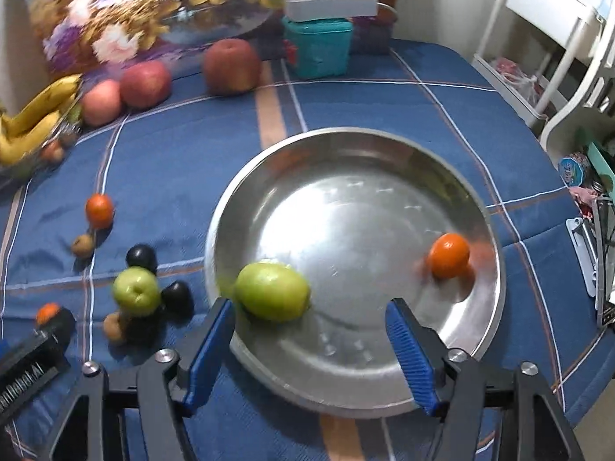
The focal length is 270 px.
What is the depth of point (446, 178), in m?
0.22
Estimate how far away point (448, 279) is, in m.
0.20
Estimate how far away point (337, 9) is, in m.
0.24
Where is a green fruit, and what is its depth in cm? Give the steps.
Location: (272, 291)
Endpoints: (241, 270), (304, 312)
Apparent size = √((304 − 241)² + (312 − 270)²) = 76 px
Physical size ≈ 5.1 cm
Depth = focal length × physical size / apparent size = 270 × 5.1 / 76 = 18.1 cm
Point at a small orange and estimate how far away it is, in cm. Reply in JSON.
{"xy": [448, 256], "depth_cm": 18.4}
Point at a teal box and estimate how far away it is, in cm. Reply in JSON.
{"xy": [318, 45], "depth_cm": 27.6}
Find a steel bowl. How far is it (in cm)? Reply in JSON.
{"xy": [398, 150], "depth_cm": 23.5}
